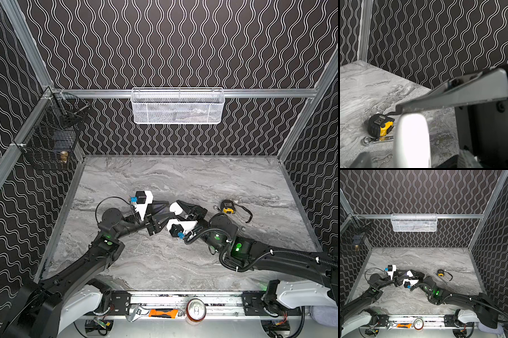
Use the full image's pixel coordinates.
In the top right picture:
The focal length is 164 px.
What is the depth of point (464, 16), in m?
0.674
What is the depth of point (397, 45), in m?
0.840
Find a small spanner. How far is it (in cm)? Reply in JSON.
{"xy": [375, 140], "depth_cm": 43.6}
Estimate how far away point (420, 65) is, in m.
0.814
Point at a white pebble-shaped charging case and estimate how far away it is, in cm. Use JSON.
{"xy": [412, 153], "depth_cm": 10.0}
